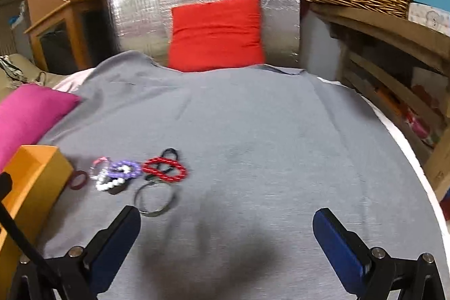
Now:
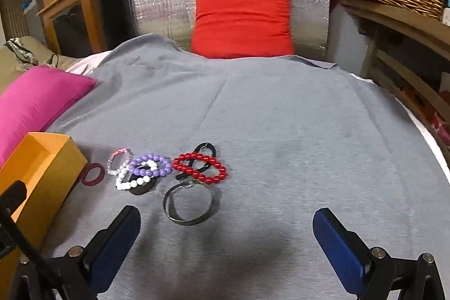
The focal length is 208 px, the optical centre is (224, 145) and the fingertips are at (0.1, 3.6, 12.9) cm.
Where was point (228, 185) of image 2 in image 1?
[187, 183]
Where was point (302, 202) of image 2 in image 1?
[252, 196]
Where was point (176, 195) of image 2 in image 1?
[144, 193]
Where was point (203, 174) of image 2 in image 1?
[167, 175]
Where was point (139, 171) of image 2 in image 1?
[115, 174]
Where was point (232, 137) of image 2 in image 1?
[194, 142]
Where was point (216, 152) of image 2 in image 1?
[179, 156]
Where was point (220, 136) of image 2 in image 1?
[184, 142]
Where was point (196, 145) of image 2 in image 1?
[162, 150]
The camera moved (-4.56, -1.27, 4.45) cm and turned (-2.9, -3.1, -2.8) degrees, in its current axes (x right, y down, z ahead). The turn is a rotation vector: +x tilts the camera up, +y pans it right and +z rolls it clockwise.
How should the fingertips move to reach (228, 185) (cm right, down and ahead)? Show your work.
In image 1: (187, 183)
Lens distortion: small
Corrected for the turn = (187, 183) rotated by (2.9, 3.1, 2.8) degrees = (197, 170)
Shift in x = 197 − 228 = -31 px
Pixels from centre = 197 − 224 = -27 px
Depth = (focal length × move right − pixels from centre × move ahead) / shift = (208 × (-4.56) − (-27) × 4.45) / (-31) = (-948.48 − (-120.15)) / (-31) = -828.33 / (-31) = 26.7 cm
Right of the camera = (x − centre x) × depth / focal length = (228 − 224) × 26.7 / 208 = 0.5 cm
Down from the camera = (y − centre y) × depth / focal length = (185 − 145) × 26.7 / 208 = 5.1 cm
Offset = (right, down, depth) − fingertips = (0.5, 5.1, 26.7) − (0.1, 3.6, 12.9) = (0.4, 1.5, 13.8) cm
Is that point where the fingertips would close? no
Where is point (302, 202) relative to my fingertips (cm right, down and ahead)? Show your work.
In image 1: (252, 196)
Lens distortion: too large to triangulate
Depth by eye ≈ 23.4 cm
Right of the camera ≈ 9.4 cm
Down from the camera ≈ 6.9 cm
Offset = (right, down, depth) − fingertips = (9.4, 6.9, 23.4) − (0.1, 3.6, 12.9) = (9.3, 3.3, 10.5) cm
Is that point where the fingertips would close? no
